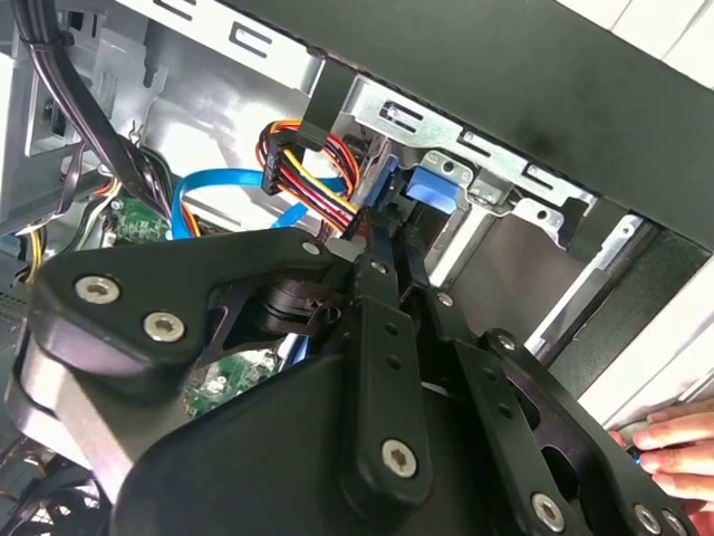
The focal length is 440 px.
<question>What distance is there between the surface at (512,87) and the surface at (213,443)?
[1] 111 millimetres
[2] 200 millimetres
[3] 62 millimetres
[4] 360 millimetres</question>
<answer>1</answer>
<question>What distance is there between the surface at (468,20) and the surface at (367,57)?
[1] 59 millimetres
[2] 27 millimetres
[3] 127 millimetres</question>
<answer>2</answer>
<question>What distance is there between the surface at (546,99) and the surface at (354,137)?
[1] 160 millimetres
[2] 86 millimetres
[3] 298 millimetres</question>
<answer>1</answer>
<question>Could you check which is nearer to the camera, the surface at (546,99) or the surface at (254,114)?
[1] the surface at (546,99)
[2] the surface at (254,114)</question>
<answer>1</answer>
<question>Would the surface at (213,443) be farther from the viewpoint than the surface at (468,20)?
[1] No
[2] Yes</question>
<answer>1</answer>
